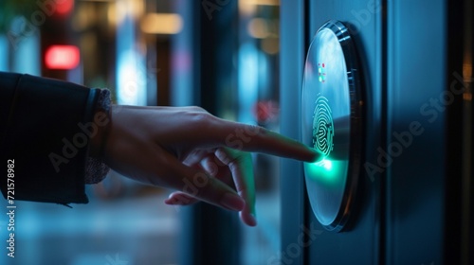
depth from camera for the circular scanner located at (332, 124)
59.8cm

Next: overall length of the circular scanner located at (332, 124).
16.6cm

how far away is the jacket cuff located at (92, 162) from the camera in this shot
65.9cm

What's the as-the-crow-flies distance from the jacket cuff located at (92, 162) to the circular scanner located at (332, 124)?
21.5cm

